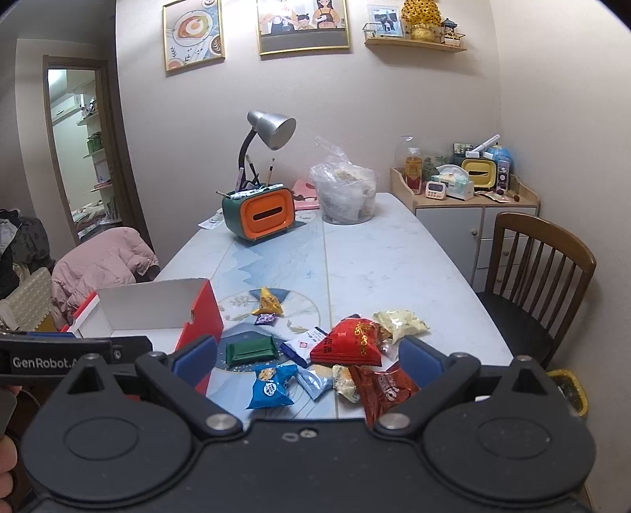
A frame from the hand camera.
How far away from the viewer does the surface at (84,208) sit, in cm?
322.3
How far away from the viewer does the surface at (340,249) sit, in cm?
77.2
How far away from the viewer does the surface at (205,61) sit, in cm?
98.5
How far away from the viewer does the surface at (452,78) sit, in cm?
99.3
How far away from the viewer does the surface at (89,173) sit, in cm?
263.0
